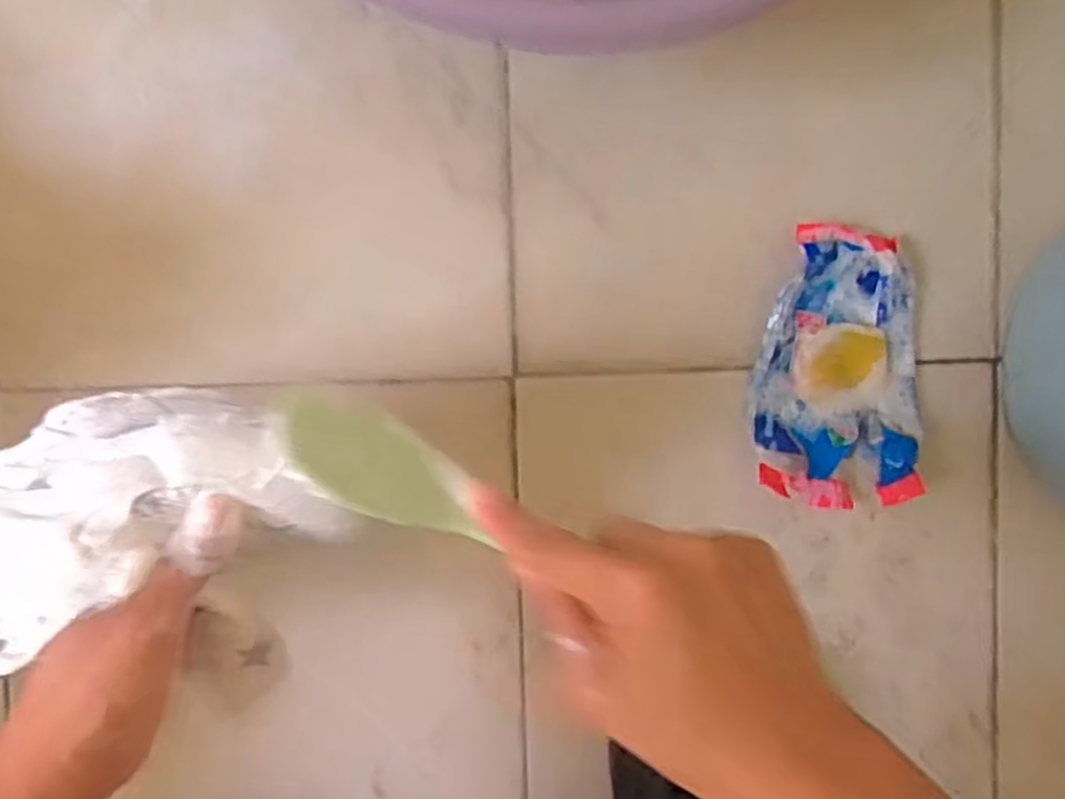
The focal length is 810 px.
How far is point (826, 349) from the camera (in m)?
0.477
